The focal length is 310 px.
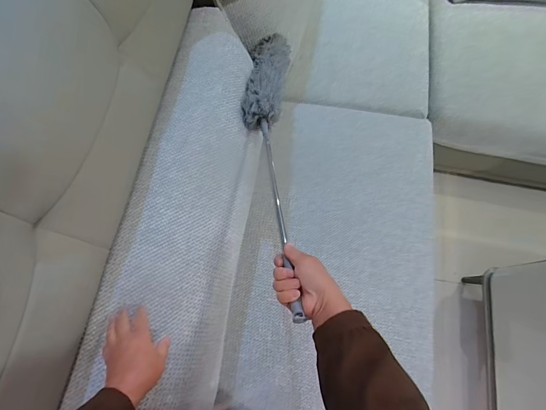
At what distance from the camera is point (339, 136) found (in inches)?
38.80

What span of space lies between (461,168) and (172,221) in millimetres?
1279

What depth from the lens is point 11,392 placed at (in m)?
0.372

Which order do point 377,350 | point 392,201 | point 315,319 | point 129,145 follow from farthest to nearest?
point 392,201 > point 129,145 > point 315,319 > point 377,350

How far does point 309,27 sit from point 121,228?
94.9 centimetres

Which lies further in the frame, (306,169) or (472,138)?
(472,138)

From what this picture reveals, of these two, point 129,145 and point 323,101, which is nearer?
point 129,145

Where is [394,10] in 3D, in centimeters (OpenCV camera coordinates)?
(44.9, -72.4, 117.7)

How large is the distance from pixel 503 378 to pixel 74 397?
1163 mm

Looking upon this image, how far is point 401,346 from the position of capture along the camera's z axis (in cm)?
82.2

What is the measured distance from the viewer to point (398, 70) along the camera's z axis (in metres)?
1.065

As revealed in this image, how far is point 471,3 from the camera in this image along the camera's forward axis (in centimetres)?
117.7

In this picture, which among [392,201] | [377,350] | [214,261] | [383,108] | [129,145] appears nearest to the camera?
[377,350]

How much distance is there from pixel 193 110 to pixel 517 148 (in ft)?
4.063

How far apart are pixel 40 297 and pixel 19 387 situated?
0.111 metres

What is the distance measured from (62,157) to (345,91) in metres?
0.880

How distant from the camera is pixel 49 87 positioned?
1.286 feet

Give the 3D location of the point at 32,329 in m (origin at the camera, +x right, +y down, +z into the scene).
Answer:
(-0.306, 0.158, 0.386)

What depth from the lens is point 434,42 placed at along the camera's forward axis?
114.1cm

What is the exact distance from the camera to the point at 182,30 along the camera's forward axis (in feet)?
2.294

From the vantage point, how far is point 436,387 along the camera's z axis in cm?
121.7

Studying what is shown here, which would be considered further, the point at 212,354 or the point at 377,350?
the point at 212,354

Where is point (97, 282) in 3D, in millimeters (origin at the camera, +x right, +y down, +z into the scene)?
(-294, 130, 513)
